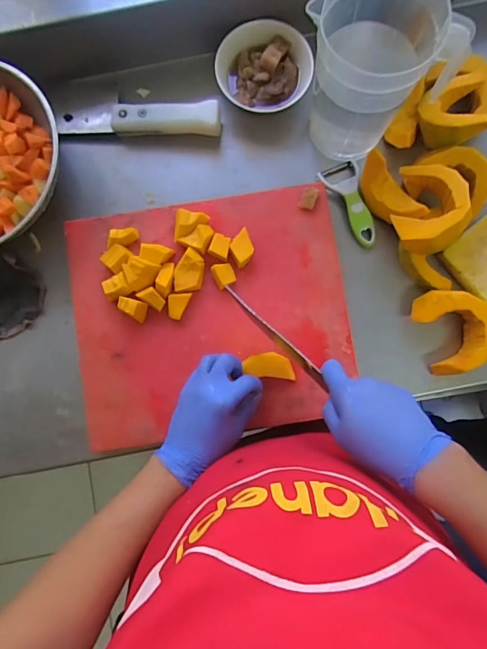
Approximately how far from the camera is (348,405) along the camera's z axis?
1.401 feet

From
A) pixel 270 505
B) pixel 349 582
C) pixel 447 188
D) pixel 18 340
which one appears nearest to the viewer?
pixel 349 582

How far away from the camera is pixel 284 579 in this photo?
249mm

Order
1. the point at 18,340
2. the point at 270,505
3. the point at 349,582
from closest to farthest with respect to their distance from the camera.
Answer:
the point at 349,582, the point at 270,505, the point at 18,340

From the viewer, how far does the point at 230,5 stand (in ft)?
2.037

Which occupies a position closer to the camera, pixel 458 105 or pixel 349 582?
pixel 349 582

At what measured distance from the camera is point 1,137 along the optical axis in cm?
56.8

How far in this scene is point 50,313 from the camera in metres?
0.631

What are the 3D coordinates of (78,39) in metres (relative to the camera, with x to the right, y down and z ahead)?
(-0.240, -0.415, 0.595)

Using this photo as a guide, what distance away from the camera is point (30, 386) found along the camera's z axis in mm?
620

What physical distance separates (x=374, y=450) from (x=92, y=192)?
0.547m

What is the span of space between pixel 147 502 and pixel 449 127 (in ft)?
2.010

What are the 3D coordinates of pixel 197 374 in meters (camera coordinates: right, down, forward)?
(-0.058, 0.063, 0.516)

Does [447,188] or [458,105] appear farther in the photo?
[458,105]

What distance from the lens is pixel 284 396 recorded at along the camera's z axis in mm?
573

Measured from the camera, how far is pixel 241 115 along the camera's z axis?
621mm

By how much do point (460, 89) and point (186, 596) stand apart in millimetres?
710

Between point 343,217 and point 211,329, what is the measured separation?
0.262 m

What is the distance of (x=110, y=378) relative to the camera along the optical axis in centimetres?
59.0

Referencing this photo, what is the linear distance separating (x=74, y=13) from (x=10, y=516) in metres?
1.581

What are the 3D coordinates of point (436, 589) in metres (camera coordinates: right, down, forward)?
(0.113, 0.155, 0.239)

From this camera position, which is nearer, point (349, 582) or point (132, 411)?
point (349, 582)

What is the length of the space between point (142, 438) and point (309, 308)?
30.2 cm
